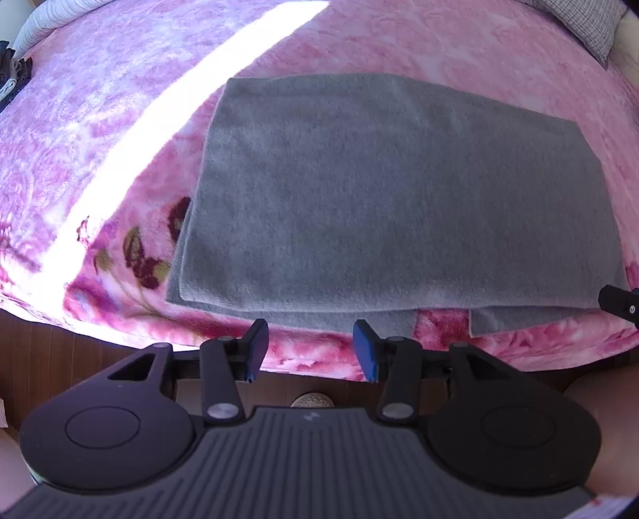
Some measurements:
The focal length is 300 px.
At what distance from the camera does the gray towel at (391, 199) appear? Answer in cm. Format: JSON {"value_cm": 22.4}
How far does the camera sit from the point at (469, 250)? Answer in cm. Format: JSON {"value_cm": 20.9}
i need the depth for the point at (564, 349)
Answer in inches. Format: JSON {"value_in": 8.0}
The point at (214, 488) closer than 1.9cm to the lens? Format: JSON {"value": false}
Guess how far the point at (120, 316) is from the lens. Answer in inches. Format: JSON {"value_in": 9.3}
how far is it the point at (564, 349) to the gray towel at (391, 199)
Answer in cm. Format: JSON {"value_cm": 22.6}
